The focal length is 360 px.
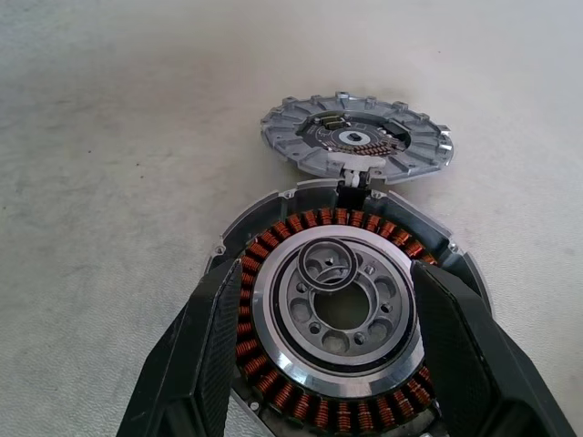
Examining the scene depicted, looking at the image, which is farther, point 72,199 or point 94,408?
point 72,199

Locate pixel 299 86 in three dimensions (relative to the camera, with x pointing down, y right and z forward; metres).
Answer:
(-0.076, 0.006, 0.218)

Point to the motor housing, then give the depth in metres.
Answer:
[274, 306], 0.114 metres

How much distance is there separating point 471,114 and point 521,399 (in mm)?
186

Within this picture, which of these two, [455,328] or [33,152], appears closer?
[455,328]

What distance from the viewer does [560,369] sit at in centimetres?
12.7

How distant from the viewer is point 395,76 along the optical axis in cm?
22.9

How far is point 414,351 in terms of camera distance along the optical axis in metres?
0.107

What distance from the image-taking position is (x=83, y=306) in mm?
132

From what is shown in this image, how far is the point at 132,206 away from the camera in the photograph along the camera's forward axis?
16.0 cm

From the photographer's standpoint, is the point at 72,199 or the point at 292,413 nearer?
the point at 292,413

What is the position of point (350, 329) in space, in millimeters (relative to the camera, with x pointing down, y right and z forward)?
(36, 19, 112)

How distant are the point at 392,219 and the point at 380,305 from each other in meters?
0.038

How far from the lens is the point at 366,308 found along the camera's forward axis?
0.117m

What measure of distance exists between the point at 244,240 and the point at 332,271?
0.034 metres

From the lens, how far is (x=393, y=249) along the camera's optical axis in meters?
0.128

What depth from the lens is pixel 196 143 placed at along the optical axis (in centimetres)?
18.6

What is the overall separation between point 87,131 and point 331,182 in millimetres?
134
